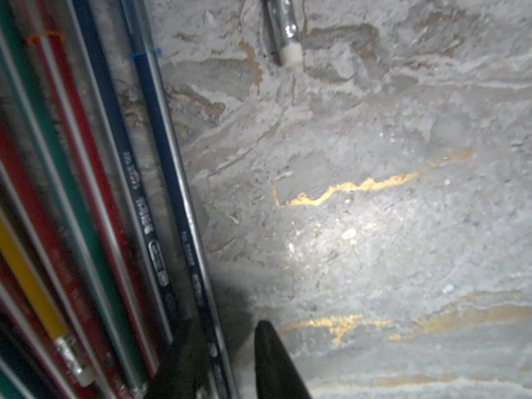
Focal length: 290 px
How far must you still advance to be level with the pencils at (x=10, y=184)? 0.018 m or so.
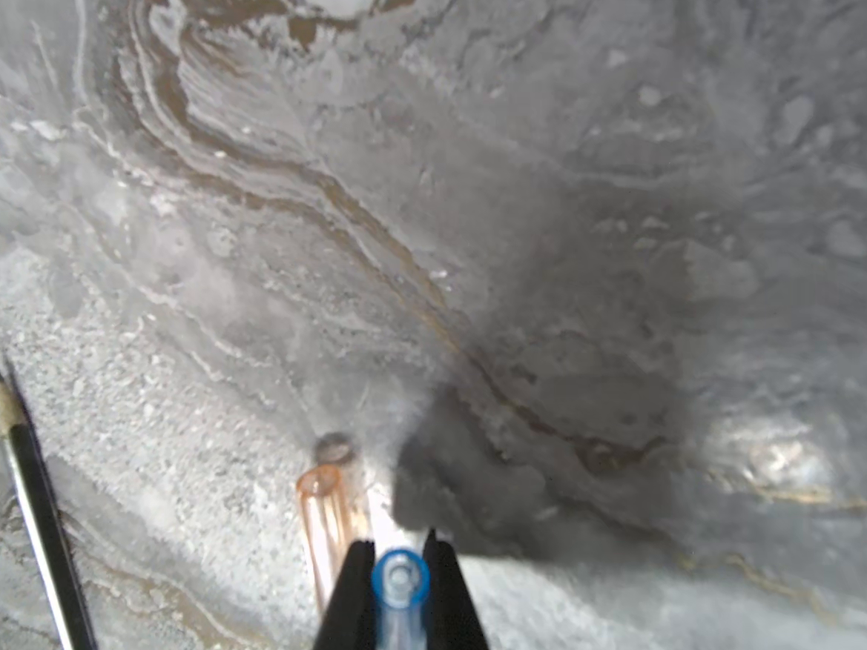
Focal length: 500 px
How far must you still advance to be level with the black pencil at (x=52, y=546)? 0.032 m or so.
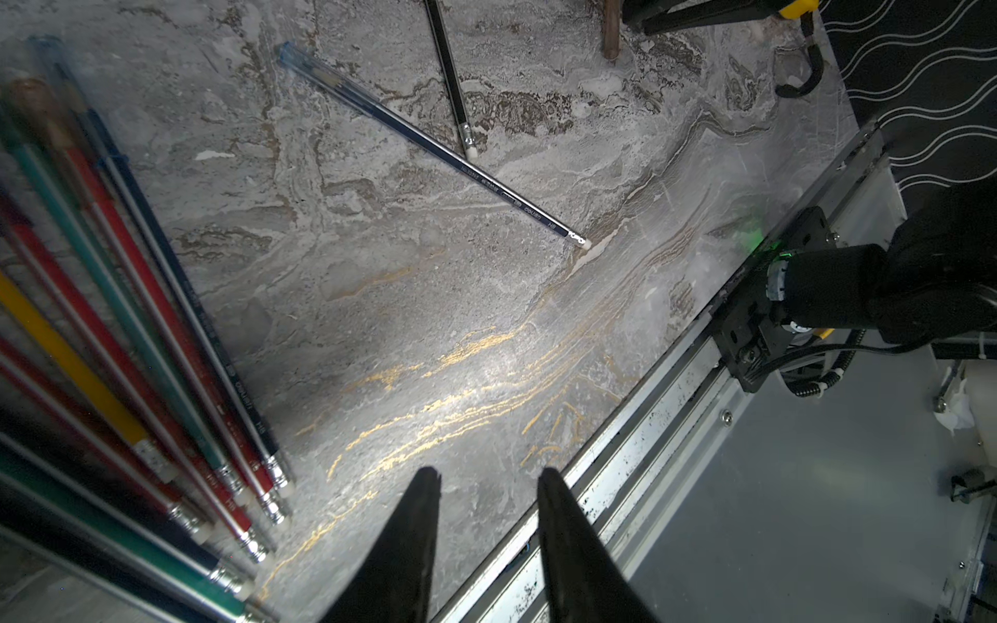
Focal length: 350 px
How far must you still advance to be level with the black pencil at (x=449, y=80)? 0.171 m or so.
